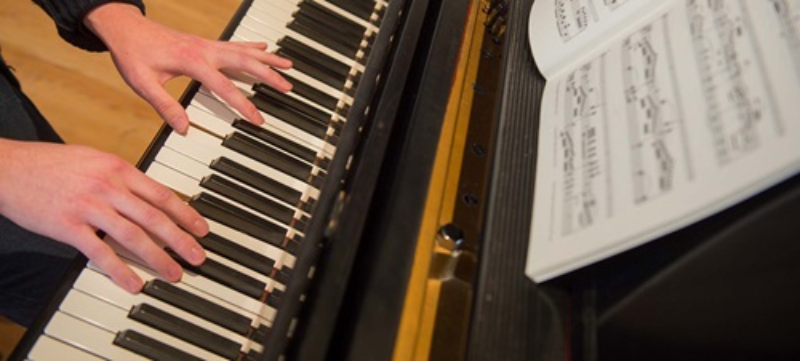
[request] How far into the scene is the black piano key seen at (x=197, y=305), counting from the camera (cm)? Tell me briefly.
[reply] The depth of the black piano key seen at (x=197, y=305) is 53.8 cm.
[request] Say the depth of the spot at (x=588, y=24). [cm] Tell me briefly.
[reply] Seen from the camera, the spot at (x=588, y=24) lies at a depth of 59.7 cm.
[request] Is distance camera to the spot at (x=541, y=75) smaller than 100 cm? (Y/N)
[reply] Y
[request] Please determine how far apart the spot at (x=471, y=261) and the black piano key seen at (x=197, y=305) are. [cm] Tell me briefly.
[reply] The spot at (x=471, y=261) and the black piano key seen at (x=197, y=305) are 21.3 cm apart.
